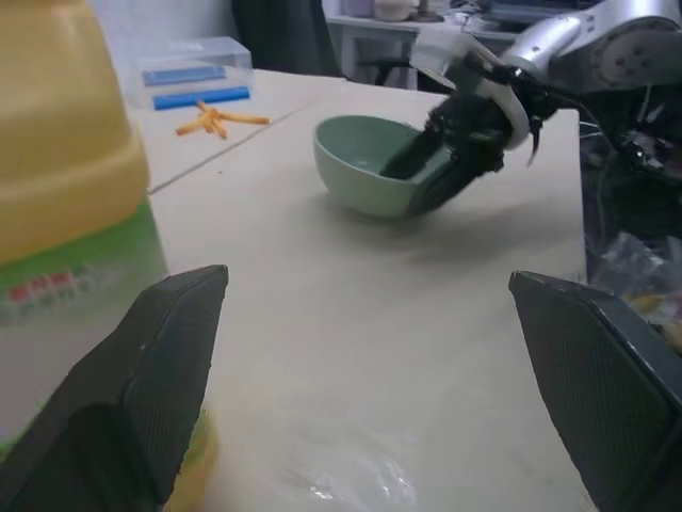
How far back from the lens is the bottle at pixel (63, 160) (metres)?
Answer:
0.090 metres
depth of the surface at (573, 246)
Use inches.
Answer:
14.2 inches
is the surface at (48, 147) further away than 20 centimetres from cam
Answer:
no
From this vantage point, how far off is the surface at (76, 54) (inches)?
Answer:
3.6 inches
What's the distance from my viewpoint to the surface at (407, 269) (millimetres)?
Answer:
328 millimetres
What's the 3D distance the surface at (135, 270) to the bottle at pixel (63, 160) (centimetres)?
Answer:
3.1 centimetres
